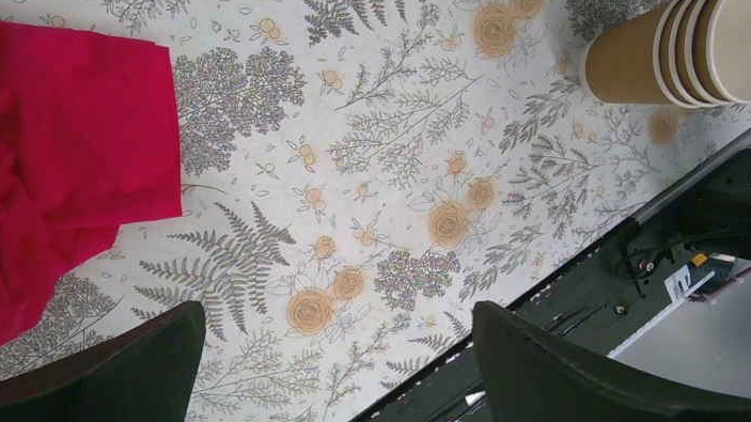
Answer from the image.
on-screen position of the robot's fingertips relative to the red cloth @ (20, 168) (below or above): below
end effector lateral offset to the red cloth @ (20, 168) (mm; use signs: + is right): -212
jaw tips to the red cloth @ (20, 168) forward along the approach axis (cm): 15
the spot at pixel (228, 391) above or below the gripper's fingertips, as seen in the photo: below
